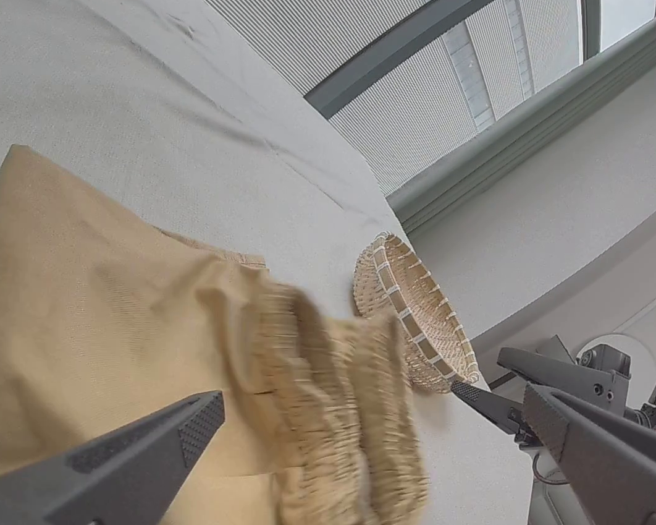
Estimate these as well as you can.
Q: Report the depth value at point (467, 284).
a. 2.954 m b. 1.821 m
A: b.
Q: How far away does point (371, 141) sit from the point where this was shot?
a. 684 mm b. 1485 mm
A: b.
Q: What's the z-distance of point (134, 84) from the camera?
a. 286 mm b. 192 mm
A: a.
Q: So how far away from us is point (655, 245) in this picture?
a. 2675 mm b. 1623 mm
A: b.
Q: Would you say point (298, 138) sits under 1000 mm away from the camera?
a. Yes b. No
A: a.
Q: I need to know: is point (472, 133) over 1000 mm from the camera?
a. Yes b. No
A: a.
